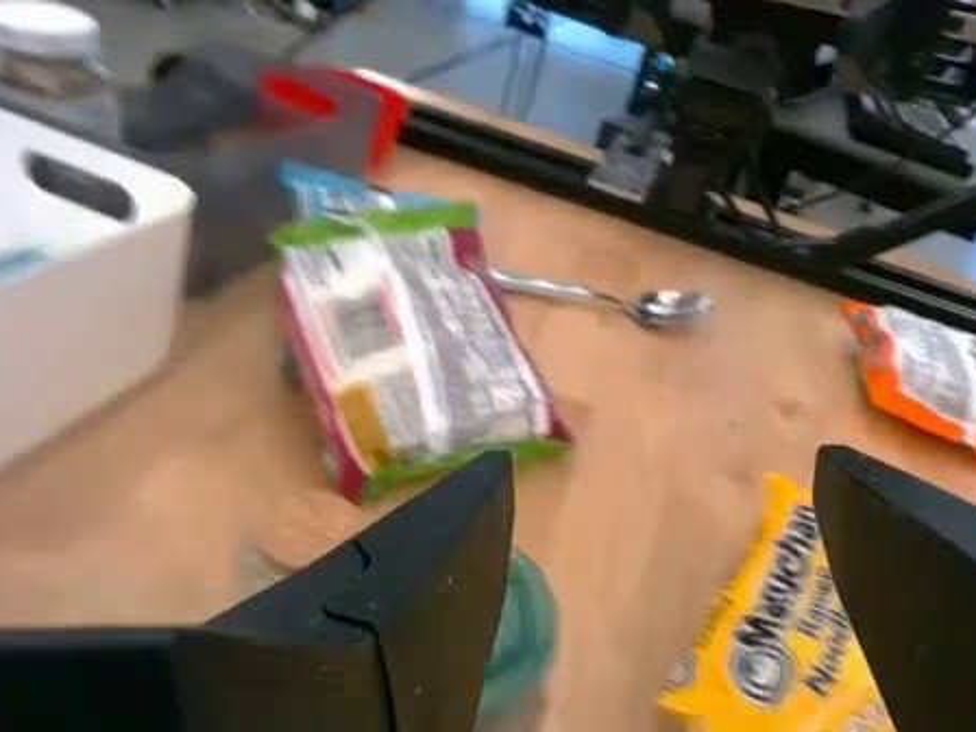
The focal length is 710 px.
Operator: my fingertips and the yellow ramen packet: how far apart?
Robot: around 16.0 cm
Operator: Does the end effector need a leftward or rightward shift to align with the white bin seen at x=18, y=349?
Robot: left
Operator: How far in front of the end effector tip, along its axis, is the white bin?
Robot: around 12.1 cm
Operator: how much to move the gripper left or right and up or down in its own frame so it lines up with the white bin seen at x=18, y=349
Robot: 20.2 cm left, 2.5 cm down
